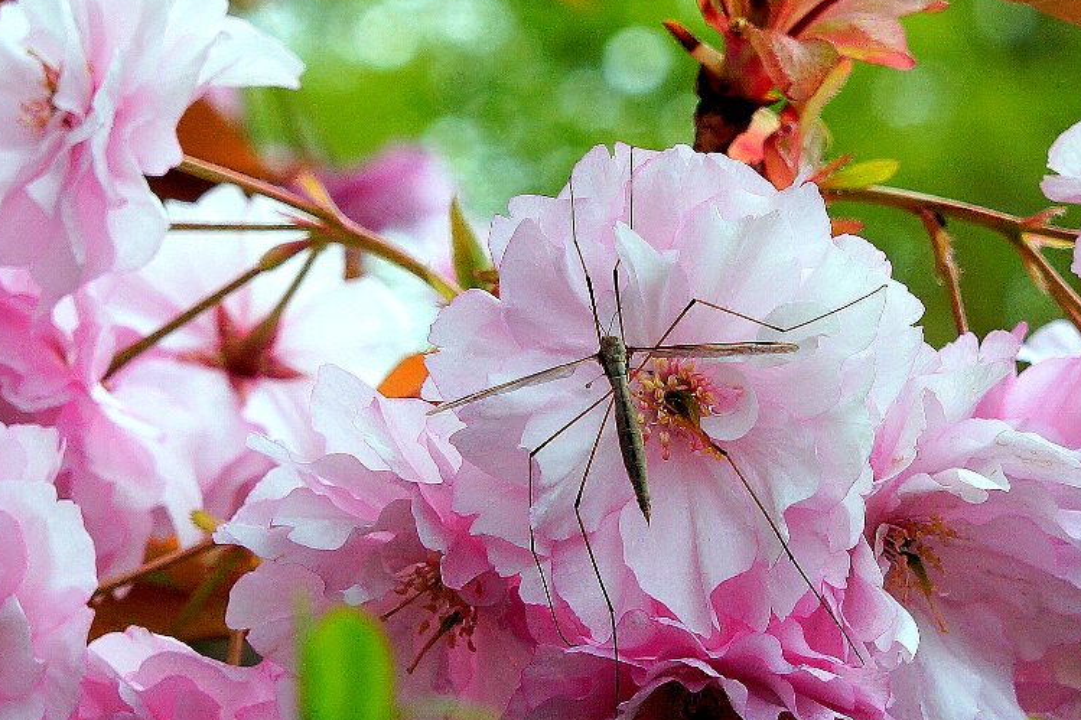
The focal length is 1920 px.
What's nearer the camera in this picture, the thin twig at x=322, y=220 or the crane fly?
the crane fly
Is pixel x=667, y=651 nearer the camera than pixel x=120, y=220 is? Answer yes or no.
yes
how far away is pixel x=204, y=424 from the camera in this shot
approx. 23.4 centimeters
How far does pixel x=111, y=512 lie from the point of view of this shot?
approx. 21.3 centimeters
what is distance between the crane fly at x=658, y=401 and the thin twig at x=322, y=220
approx. 5.9 centimeters
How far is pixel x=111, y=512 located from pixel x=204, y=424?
approx. 2.4 centimeters
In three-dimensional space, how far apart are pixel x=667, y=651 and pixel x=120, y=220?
approx. 7.7 centimeters
